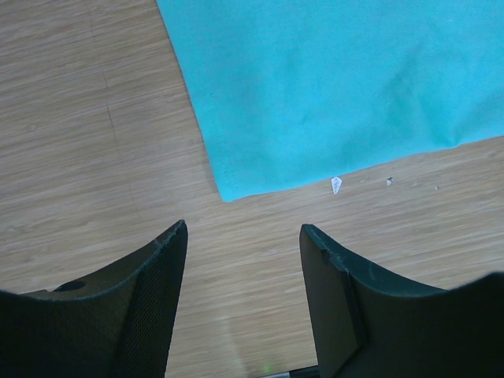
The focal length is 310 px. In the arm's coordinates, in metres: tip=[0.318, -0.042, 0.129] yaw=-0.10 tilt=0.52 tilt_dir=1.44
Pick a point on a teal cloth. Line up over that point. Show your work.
Teal cloth: pixel (310, 90)
Where the gripper would land: (244, 163)
Error right in the picture: about 0.052 m
Error up in the picture: about 0.057 m
Picture right, in the arm's axes = (cos(yaw), sin(yaw)) = (cos(-0.10), sin(-0.10)) = (0.995, -0.100)
Picture up, in the arm's axes = (-sin(yaw), cos(yaw)) = (0.100, 0.995)
Move = error right * picture right + error up * picture up = 0.052 * (0.995, -0.100) + 0.057 * (0.100, 0.995) = (0.057, 0.052) m
New position = tip + move = (0.318, -0.042) + (0.057, 0.052) = (0.375, 0.010) m
Length of the move = sqrt(0.057^2 + 0.052^2) = 0.077 m
Lined up before the move (within 0.02 m)? 0.077 >= 0.02, so no
